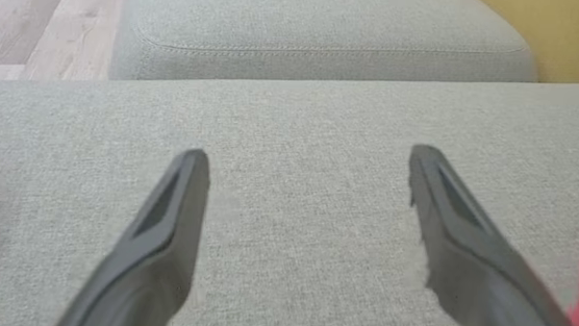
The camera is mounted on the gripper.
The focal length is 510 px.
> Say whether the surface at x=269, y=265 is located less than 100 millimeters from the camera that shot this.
no
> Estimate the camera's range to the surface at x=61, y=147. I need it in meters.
roughly 0.328 meters
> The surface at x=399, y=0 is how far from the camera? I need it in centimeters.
roughly 68.6 centimeters
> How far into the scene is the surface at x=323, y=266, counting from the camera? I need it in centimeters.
roughly 26.0 centimeters
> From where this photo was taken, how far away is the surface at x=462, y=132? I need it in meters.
roughly 0.374 meters
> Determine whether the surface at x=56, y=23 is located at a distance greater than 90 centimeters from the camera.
yes
